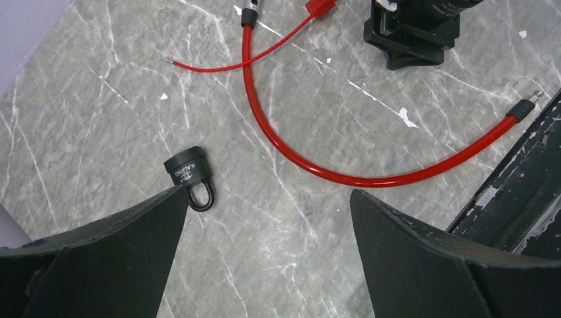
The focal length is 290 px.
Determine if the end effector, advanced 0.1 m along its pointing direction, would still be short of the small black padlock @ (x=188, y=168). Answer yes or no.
yes
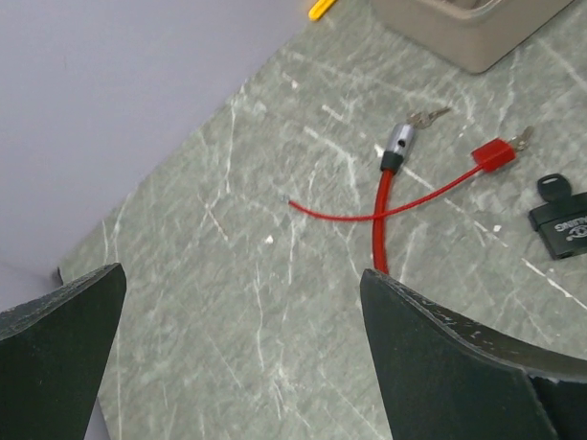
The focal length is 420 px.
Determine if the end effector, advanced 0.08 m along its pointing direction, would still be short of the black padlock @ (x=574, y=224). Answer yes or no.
yes
